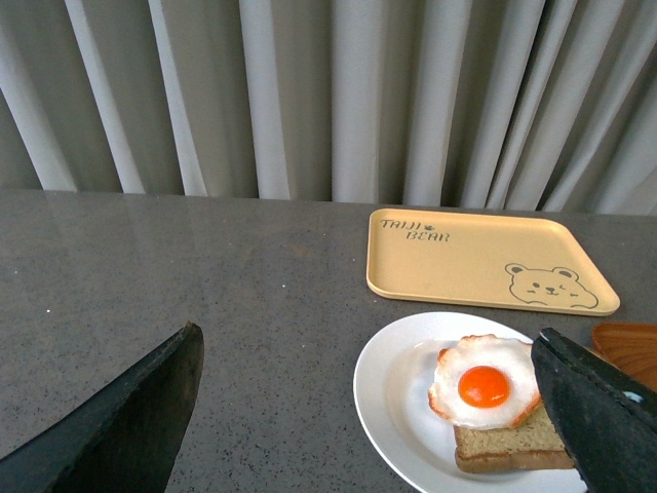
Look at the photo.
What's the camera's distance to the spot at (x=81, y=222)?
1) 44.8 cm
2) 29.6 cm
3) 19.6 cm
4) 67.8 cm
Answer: 4)
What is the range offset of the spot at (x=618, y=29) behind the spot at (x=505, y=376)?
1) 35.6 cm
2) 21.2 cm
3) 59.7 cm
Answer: 2)
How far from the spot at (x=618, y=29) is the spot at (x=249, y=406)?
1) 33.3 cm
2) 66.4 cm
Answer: 2)
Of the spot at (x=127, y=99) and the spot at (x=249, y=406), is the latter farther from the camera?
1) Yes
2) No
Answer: 2)
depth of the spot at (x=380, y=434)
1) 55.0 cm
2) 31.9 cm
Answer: 2)
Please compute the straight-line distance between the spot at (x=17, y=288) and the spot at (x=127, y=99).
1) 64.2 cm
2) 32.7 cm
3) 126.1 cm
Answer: 2)
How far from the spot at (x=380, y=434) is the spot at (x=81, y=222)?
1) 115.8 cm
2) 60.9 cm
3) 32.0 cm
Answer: 2)
